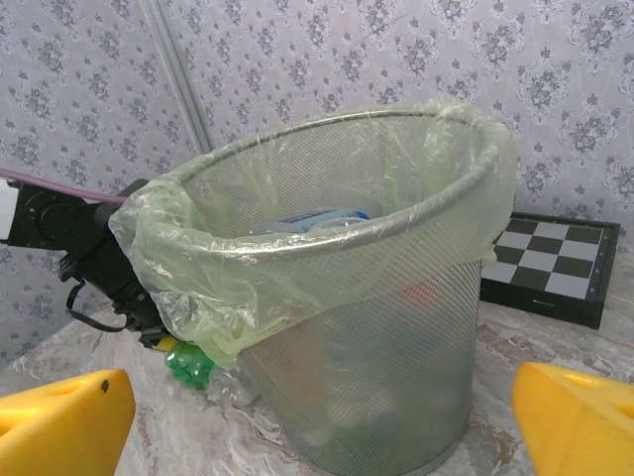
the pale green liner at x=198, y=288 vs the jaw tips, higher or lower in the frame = higher
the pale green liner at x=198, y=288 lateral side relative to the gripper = left
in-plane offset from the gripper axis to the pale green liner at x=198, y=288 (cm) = left by 7.3, then down by 5.5
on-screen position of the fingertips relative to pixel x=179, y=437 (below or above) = above
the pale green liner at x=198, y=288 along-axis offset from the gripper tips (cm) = 13.0
